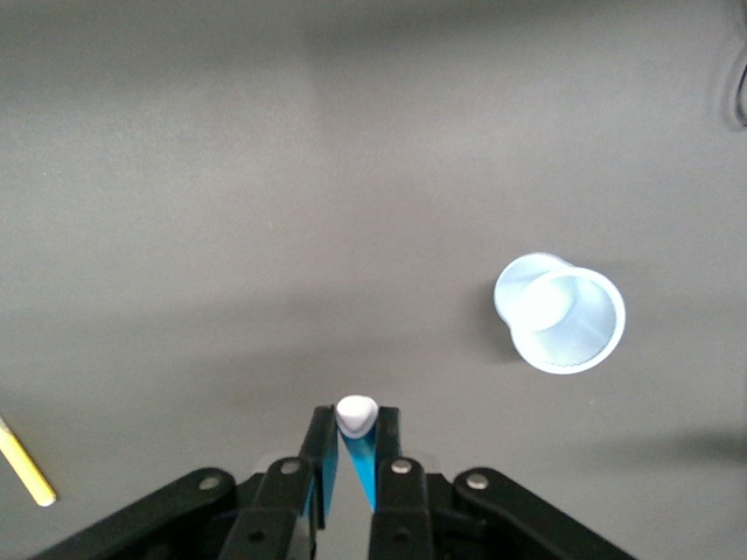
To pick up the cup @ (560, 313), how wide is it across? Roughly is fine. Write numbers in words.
Five inches.
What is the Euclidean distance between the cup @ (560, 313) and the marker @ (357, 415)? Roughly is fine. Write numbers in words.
Fourteen inches.
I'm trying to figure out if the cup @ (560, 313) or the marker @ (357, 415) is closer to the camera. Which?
The marker.
